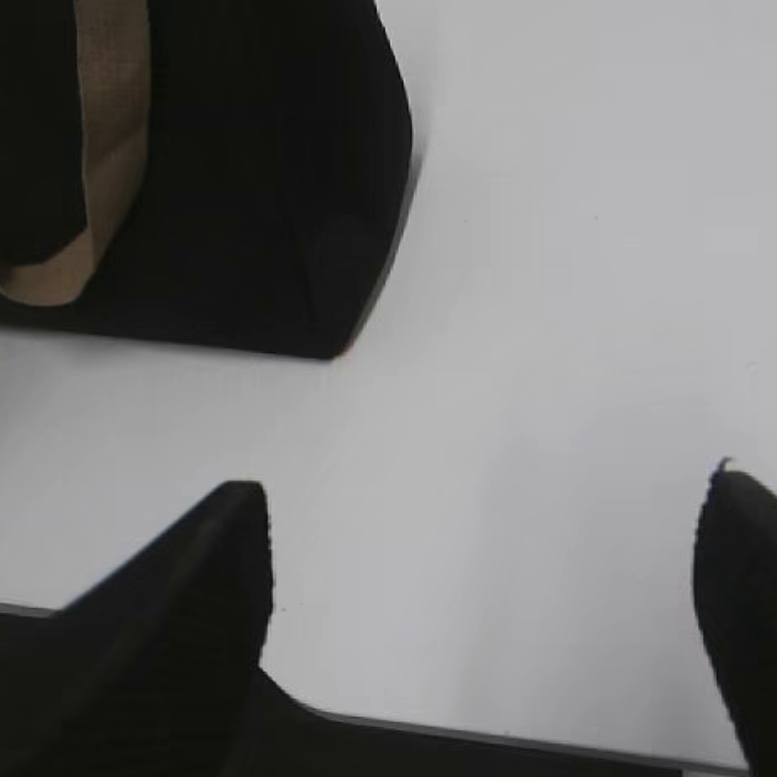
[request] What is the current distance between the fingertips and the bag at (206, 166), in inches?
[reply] Approx. 10.5 inches.
